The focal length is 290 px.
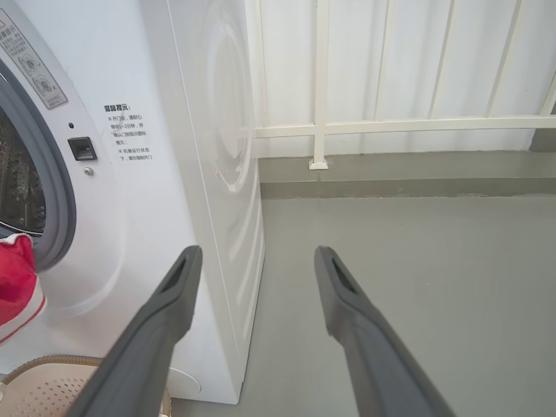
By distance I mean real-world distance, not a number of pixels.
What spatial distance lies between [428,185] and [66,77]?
3.645ft

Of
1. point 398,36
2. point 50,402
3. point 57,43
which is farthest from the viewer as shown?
point 398,36

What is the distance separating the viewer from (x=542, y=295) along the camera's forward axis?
663 mm

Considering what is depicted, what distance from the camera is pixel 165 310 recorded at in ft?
0.23

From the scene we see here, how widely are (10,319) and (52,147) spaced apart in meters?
0.17

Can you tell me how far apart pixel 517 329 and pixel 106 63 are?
0.80 meters

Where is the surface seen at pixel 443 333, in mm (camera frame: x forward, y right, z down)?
(586, 336, 256)

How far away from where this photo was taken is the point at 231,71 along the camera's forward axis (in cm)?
43.2

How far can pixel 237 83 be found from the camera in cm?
48.5

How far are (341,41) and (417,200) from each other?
0.63 meters

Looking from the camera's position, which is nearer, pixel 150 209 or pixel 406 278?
pixel 150 209

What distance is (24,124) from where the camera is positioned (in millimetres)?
238

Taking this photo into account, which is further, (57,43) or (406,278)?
(406,278)

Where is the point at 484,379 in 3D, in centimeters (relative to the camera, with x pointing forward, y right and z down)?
(49.9, 36.4, 30.0)

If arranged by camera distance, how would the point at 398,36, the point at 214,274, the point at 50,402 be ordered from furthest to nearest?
1. the point at 398,36
2. the point at 50,402
3. the point at 214,274

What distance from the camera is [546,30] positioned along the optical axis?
1054 mm

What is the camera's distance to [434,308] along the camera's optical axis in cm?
64.5

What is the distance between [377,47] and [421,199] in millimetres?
564

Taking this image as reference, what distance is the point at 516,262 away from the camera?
2.507 feet

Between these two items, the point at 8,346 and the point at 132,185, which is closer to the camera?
the point at 132,185

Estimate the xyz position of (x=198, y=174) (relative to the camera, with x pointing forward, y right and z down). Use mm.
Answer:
(282, -80, -34)

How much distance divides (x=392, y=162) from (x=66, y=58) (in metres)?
1.19

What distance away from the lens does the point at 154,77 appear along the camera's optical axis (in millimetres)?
206
